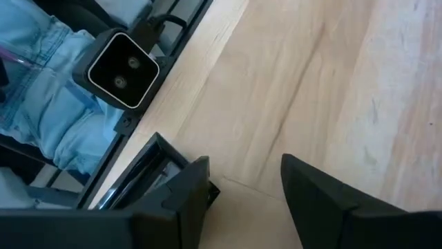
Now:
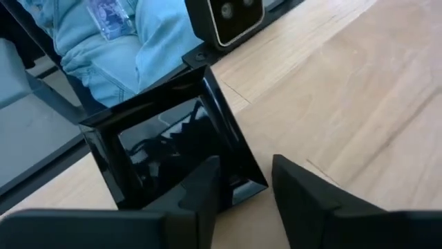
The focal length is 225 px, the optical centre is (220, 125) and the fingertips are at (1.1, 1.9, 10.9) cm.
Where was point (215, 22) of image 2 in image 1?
[114, 96]
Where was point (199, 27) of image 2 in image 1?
[110, 102]
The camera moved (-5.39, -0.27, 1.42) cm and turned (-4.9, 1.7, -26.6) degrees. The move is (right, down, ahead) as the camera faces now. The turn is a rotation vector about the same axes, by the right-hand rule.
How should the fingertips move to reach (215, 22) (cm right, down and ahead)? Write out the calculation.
Match in image 1: (114, 96)
Lens distortion: small
With the camera's turn undone = (114, 96) rotated by (4.9, -1.7, 26.6) degrees = (133, 28)
Parallax in x = 133 - 215 = -82 px
Pixels from centre = 133 - 220 = -87 px
Depth = (focal length × move right - pixels from centre × move ahead) / parallax = (225 × (-5.39) - (-87) × 1.42) / (-82) = (-1212.75 - (-123.54)) / (-82) = -1089.21 / (-82) = 13.3 cm
Right of the camera = (x - centre x) × depth / focal length = (215 - 220) × 13.3 / 225 = -0.3 cm
Down from the camera = (y - centre y) × depth / focal length = (22 - 125) × 13.3 / 225 = -6.1 cm
From the fingertips = (right, down, depth) - fingertips = (-0.3, -6.1, 13.3) - (1.1, 1.9, 10.9) = (-1.4, -8.0, 2.4) cm
Would closing now pinch that exact spot? no
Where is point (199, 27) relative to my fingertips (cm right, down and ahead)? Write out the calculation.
Match in image 1: (110, 102)
Lens distortion: small
With the camera's turn undone = (110, 102) rotated by (4.9, -1.7, 26.6) degrees = (127, 32)
Parallax in x = 127 - 199 = -72 px
Pixels from centre = 127 - 220 = -93 px
Depth = (focal length × move right - pixels from centre × move ahead) / parallax = (225 × (-5.39) - (-93) × 1.42) / (-72) = (-1212.75 - (-132.06)) / (-72) = -1080.69 / (-72) = 15.0 cm
Right of the camera = (x - centre x) × depth / focal length = (199 - 220) × 15.0 / 225 = -1.4 cm
Down from the camera = (y - centre y) × depth / focal length = (27 - 125) × 15.0 / 225 = -6.5 cm
From the fingertips = (right, down, depth) - fingertips = (-1.4, -6.5, 15.0) - (1.1, 1.9, 10.9) = (-2.5, -8.4, 4.1) cm
Would closing now pinch that exact spot? no
